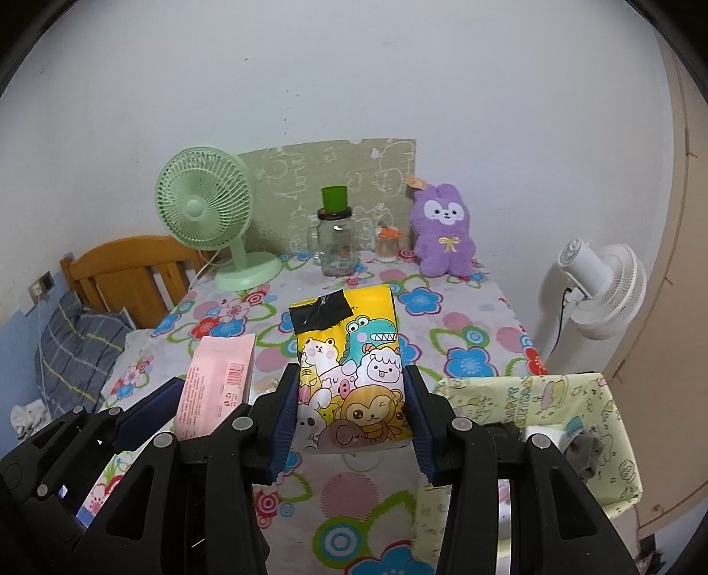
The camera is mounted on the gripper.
| the point at <257, 491> camera distance | 8.8 inches |
| the point at <326, 425> distance from lens | 3.8 inches |
| further back: the point at <408, 131> or the point at <496, 263> | the point at <496, 263> |
| sensor-to-point at <500, 333> distance | 15.7 inches |
| the point at <330, 283> depth | 22.2 inches |
| line length the point at <496, 263> to the point at <500, 333> | 14.5 inches |
| est. distance the point at <299, 293> to the point at <408, 131> | 17.2 inches |
| depth at the point at <299, 293> | 21.1 inches |
